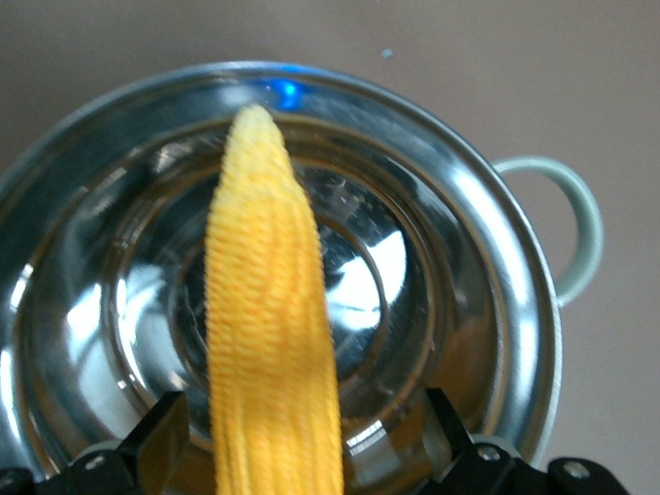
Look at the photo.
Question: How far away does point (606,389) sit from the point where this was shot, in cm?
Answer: 31.8 cm

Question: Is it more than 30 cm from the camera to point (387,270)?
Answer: no

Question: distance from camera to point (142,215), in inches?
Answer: 7.9 in

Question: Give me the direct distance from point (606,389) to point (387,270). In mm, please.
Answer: 227 mm

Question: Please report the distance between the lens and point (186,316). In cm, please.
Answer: 23.0 cm

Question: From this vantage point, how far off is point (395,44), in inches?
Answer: 10.9 in

